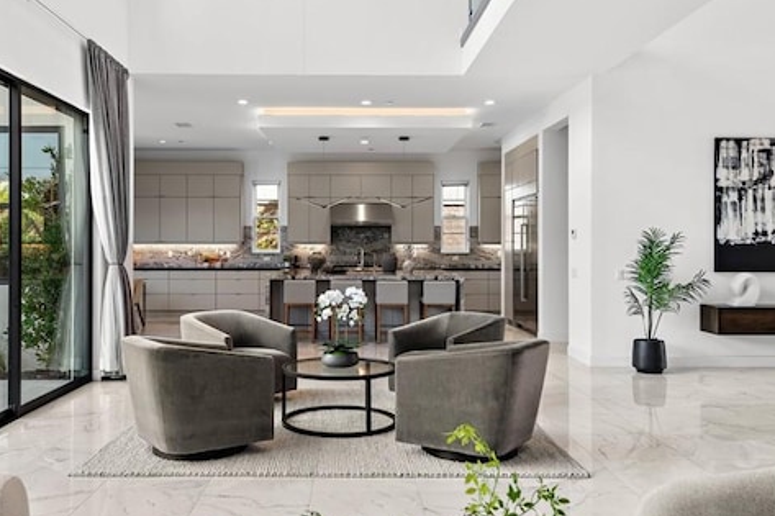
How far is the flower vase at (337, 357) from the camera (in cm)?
486.3
